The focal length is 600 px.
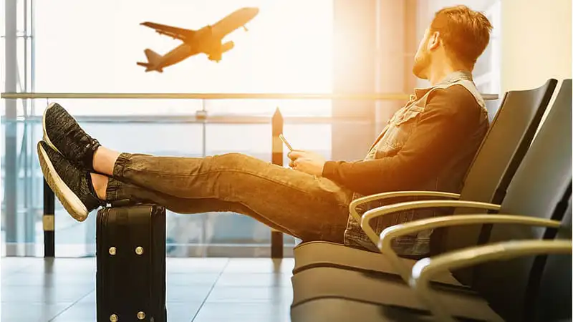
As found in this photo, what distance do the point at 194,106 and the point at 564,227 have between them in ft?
12.3

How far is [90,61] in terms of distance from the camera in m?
5.71

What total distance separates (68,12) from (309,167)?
4.68 m

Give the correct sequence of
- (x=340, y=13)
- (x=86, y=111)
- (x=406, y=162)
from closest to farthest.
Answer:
(x=406, y=162), (x=86, y=111), (x=340, y=13)

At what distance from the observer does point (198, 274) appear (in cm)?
305

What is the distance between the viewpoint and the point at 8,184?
418 cm

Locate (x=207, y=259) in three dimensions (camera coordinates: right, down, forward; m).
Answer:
(-0.46, 0.57, 3.47)

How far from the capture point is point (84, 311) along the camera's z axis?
2312 millimetres

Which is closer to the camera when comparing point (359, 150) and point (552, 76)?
point (552, 76)

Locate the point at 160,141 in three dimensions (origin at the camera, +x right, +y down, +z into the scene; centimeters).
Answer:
(-83, -13, 395)

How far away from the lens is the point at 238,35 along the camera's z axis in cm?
547

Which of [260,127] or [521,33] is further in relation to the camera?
[260,127]

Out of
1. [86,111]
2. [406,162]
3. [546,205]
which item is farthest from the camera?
[86,111]

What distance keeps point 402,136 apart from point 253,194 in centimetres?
50

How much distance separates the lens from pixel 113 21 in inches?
230

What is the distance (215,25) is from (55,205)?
2.95 meters

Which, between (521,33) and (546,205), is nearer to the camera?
(546,205)

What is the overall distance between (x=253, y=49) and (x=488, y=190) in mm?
4531

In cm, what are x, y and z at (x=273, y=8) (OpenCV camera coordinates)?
(-12, -148, 580)

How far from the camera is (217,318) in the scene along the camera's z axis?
2234 mm

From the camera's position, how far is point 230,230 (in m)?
4.20

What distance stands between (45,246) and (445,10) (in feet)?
8.76

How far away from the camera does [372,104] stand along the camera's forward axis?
18.1 feet
